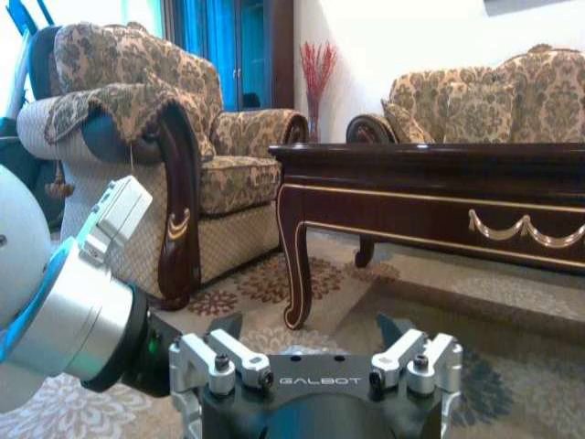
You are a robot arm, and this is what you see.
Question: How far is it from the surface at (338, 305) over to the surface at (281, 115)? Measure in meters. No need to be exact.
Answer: 0.9 metres

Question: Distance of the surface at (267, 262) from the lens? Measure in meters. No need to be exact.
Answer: 1.7 metres

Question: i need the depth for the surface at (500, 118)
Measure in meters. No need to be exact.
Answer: 2.0 metres

